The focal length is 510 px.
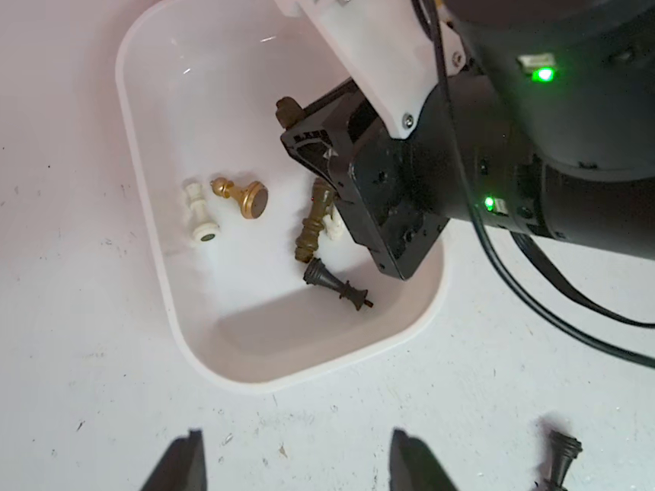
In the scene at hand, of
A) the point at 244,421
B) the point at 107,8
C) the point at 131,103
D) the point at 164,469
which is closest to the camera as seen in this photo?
the point at 164,469

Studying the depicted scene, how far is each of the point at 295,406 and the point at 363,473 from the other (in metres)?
0.054

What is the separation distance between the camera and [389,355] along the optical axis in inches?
13.55

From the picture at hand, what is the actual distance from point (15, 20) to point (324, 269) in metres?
0.328

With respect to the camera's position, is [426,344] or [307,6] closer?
[307,6]

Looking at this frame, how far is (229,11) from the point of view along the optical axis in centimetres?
34.5

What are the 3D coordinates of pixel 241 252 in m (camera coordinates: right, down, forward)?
(-0.060, 0.003, 0.355)

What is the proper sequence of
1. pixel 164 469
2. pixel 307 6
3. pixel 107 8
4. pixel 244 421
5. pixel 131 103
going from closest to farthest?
pixel 164 469, pixel 307 6, pixel 131 103, pixel 244 421, pixel 107 8

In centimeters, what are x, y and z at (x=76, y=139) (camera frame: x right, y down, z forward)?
(-19.4, -7.7, 37.4)

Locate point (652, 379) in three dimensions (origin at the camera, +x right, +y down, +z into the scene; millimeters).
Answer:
(197, 74, 340)

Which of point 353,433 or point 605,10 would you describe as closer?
point 605,10

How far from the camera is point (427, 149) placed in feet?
0.666

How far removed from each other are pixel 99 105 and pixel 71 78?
35mm

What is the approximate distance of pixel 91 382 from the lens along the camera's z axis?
342 mm

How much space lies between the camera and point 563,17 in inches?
3.95

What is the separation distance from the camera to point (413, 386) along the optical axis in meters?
0.340

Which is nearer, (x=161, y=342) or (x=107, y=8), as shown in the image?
(x=161, y=342)

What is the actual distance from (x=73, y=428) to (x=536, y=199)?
1.017 ft

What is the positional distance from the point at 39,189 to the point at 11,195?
0.022m

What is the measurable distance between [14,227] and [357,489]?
11.44 inches

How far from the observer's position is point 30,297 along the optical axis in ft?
1.159

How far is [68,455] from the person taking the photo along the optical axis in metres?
0.334

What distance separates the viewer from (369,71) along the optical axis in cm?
19.1
